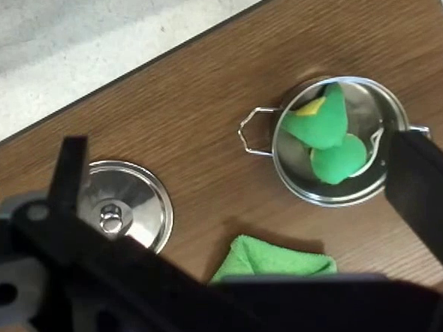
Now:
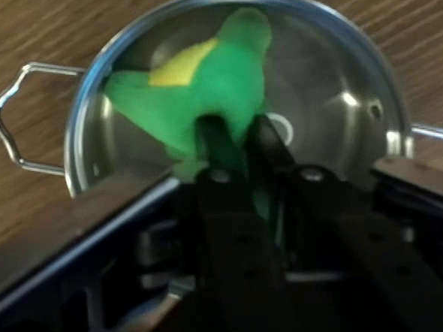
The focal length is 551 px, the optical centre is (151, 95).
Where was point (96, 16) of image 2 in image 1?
[276, 84]
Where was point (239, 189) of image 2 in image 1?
on the gripper
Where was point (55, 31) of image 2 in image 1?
[257, 90]
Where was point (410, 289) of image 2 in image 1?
on the gripper
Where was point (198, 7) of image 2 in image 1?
[326, 85]
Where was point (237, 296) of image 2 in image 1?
on the gripper
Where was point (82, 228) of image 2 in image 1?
on the gripper
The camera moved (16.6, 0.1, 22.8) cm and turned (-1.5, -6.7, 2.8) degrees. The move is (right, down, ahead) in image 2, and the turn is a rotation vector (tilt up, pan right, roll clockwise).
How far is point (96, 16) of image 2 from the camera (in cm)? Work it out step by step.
Match in image 1: (276, 84)
Lens distortion: small
Corrected for the turn = (276, 84) rotated by (1.5, 6.7, -2.8) degrees = (345, 61)
Shift in x = 345 - 96 = 249 px
Pixels from centre = 345 - 151 = 194 px
Depth = (focal length * move right - pixels from centre * move ahead) / shift = (551 * 16.6 - 194 * 22.8) / 249 = (9146.6 - 4423.2) / 249 = 4723.4 / 249 = 19.0 cm
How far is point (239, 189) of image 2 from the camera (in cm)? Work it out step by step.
Match in image 1: it moves with the camera, so can't triangulate
Estimated depth: about 12.0 cm
